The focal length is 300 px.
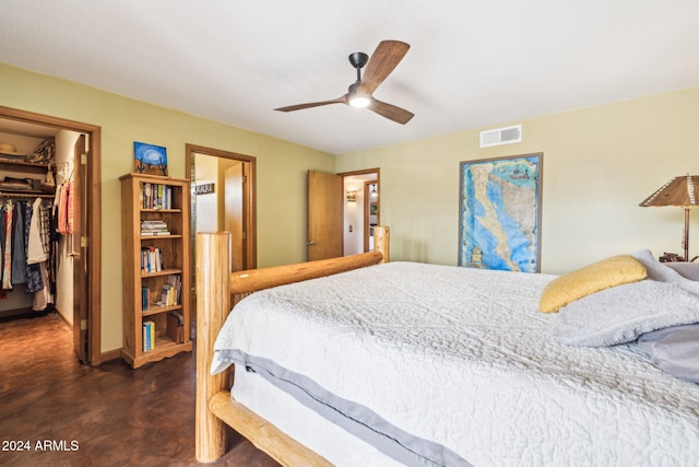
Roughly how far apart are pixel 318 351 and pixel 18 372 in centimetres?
297

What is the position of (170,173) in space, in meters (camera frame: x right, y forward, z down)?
(-1.85, 3.09, -0.62)

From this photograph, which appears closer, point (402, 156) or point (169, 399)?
point (169, 399)

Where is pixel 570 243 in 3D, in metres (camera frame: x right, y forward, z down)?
(2.34, 3.14, 0.10)

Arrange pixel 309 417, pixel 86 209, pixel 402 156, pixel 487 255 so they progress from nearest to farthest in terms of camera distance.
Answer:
pixel 309 417 < pixel 86 209 < pixel 487 255 < pixel 402 156

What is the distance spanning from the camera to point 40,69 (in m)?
2.28

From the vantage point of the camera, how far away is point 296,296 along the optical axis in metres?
1.49

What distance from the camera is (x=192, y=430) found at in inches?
71.4

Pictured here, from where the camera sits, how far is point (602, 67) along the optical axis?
2.23 m

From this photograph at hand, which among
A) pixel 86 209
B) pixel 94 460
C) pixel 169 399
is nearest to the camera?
pixel 94 460

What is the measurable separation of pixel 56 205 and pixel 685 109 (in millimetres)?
6554

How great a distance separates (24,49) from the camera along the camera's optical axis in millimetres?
2006

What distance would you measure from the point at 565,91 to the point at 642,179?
114 centimetres

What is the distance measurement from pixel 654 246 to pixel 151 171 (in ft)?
15.9

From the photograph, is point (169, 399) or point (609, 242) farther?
point (609, 242)

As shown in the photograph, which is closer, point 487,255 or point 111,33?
point 111,33

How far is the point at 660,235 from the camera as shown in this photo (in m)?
2.75

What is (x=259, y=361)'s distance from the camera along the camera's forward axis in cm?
132

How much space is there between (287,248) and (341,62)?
2.77 meters

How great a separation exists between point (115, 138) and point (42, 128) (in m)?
1.78

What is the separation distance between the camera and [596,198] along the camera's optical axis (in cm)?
300

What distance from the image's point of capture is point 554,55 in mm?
2066

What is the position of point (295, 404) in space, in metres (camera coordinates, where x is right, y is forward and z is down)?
(-0.22, 1.23, 0.71)
